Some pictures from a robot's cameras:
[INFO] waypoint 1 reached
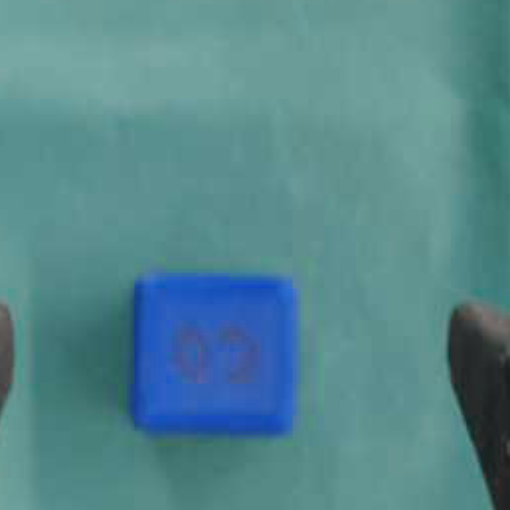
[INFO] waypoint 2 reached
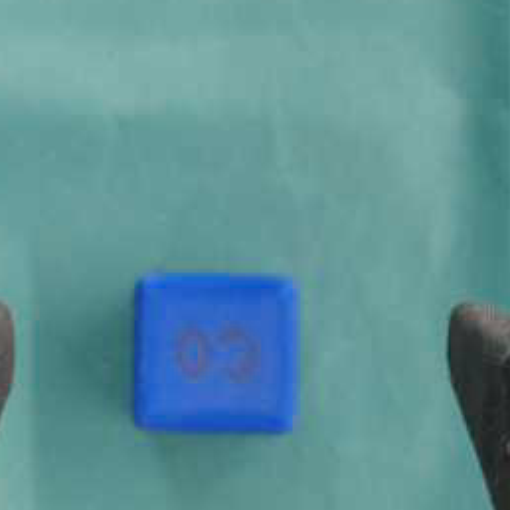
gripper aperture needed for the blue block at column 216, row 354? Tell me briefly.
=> Looks like 3.9 cm.
